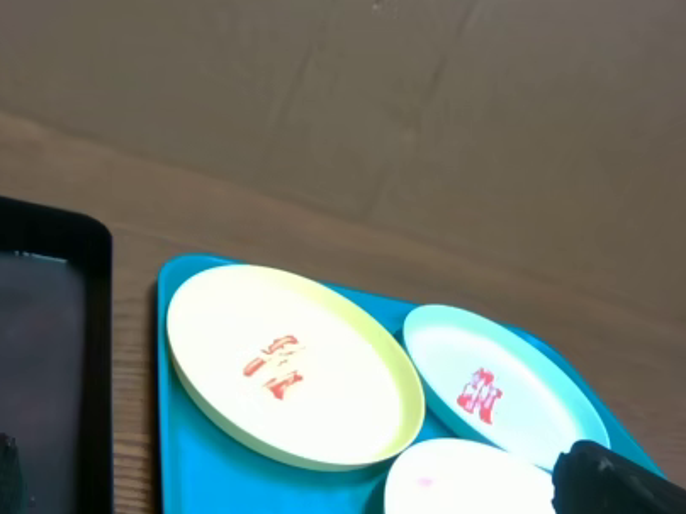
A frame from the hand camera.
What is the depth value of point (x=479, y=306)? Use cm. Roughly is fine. I'd say 62 centimeters.
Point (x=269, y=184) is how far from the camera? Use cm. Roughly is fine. The depth is 63 centimeters.
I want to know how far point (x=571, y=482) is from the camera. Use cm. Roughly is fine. The camera is 9 centimeters from point (x=571, y=482).
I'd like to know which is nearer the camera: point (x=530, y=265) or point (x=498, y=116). Looks like point (x=498, y=116).
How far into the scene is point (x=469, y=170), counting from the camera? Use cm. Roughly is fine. Around 68 centimeters.
